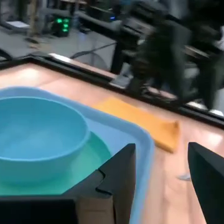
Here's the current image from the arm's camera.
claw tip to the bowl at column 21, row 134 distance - 11.1 inches
